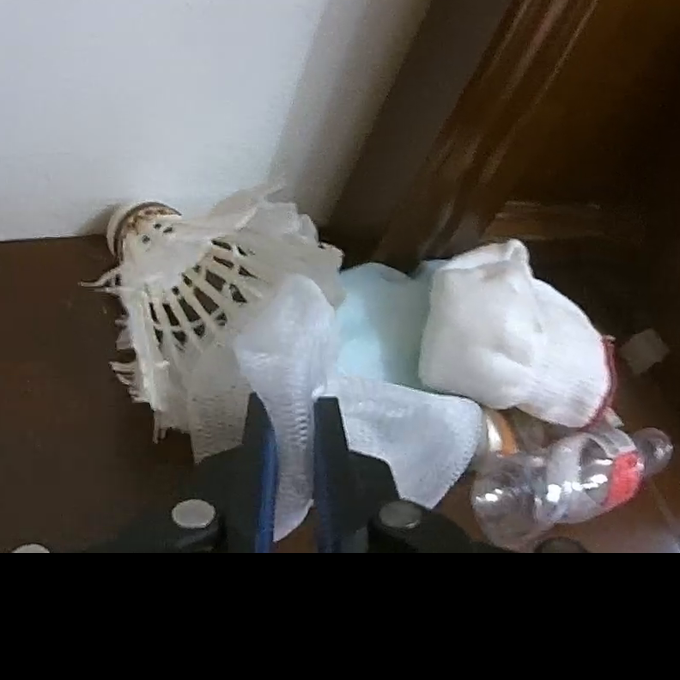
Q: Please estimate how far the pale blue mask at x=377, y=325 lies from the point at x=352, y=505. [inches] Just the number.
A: 3
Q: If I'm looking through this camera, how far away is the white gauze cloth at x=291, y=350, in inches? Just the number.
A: 5
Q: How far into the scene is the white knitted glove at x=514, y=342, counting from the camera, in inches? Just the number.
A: 6
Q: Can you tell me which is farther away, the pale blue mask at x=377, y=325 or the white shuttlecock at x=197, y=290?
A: pale blue mask
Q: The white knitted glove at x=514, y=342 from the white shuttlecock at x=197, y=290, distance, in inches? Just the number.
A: 4
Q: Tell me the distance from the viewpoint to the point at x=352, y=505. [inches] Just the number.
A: 3
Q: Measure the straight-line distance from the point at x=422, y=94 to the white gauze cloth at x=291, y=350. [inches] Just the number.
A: 4
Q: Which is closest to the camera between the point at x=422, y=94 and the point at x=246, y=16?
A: point at x=246, y=16
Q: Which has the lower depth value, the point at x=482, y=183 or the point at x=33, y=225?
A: point at x=33, y=225
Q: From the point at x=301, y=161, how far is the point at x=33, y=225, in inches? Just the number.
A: 4
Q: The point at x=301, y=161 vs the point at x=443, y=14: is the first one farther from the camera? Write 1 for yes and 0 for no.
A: 1
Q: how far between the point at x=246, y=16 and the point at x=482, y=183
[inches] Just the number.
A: 4
